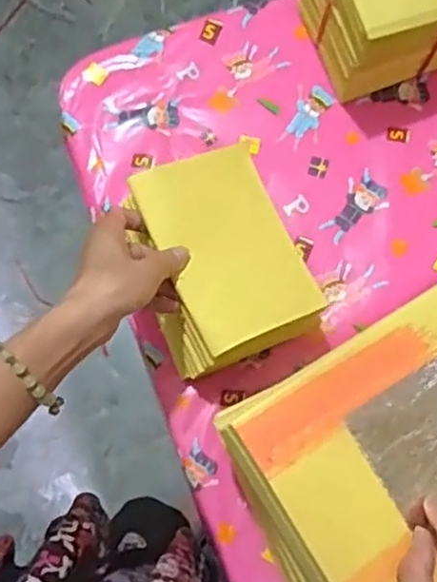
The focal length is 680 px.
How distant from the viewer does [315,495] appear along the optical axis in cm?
43.0

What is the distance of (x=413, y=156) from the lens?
0.685 meters

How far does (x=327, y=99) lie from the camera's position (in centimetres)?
69.7

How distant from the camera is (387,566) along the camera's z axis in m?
0.427

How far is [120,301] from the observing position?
46.6 cm

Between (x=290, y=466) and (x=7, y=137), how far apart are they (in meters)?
1.257

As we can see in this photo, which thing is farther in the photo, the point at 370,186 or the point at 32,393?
the point at 370,186

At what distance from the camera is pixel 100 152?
0.676 metres

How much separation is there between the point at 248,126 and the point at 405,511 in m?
0.407

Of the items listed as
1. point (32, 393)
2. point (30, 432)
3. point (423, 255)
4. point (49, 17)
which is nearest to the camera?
point (32, 393)

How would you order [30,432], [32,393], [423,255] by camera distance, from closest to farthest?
[32,393], [423,255], [30,432]

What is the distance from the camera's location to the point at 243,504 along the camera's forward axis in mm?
607

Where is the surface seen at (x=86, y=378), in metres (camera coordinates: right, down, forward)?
(-0.259, 0.173, 1.342)

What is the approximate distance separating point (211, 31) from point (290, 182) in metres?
0.178

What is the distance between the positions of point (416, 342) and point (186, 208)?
0.692 ft

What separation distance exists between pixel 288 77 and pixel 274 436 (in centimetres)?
41.0

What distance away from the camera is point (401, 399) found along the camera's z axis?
46.1cm

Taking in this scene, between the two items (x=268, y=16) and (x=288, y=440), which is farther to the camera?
(x=268, y=16)

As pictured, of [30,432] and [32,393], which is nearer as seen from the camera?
[32,393]

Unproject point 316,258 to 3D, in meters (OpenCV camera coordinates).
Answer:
(0.095, -0.032, 0.661)

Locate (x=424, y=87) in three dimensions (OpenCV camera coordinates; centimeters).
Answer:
(21.3, -21.1, 70.6)

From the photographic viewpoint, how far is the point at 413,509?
1.458 feet

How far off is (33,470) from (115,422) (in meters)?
0.178
